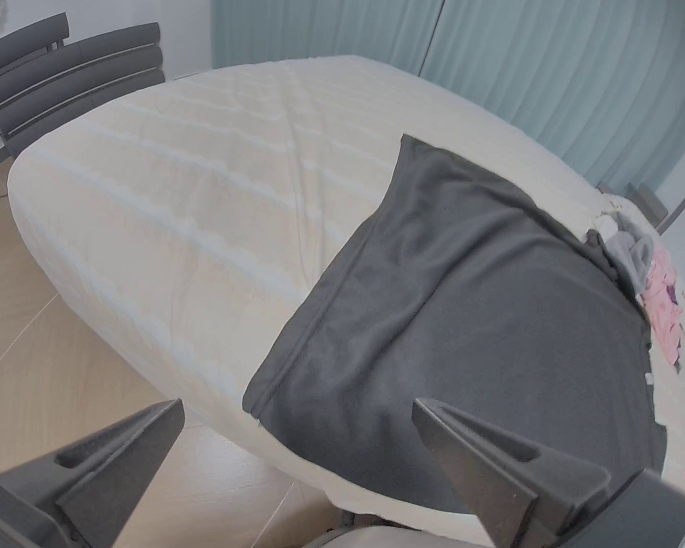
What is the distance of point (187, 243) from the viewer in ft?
0.533

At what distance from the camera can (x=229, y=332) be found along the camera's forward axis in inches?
5.51

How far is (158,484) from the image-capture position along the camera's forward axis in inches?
12.16

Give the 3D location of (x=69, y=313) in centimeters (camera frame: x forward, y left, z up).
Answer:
(41.4, 71.3, -10.0)

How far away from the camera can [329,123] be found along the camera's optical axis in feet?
1.128

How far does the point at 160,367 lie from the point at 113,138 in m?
0.297

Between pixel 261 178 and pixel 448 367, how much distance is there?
22.4cm

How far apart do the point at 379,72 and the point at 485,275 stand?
0.955 meters

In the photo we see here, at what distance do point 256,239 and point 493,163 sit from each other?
495 mm

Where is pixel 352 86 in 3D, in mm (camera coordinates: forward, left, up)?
(531, -39, 454)

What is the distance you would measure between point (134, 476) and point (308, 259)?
161 millimetres

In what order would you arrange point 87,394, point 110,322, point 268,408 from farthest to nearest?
point 87,394 > point 110,322 > point 268,408

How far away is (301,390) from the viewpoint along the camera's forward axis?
13.0 centimetres

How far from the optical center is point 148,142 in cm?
22.1

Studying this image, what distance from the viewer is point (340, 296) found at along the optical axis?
6.66 inches

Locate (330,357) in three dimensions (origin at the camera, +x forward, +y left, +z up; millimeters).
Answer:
(143, 6, -49)

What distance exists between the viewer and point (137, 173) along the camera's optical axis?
0.187 m

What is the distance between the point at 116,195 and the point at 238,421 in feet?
0.730

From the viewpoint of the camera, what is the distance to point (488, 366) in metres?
0.166

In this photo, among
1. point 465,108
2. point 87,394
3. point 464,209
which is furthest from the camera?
point 465,108

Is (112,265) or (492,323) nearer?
(112,265)

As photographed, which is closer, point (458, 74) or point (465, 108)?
point (465, 108)

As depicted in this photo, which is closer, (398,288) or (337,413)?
(337,413)
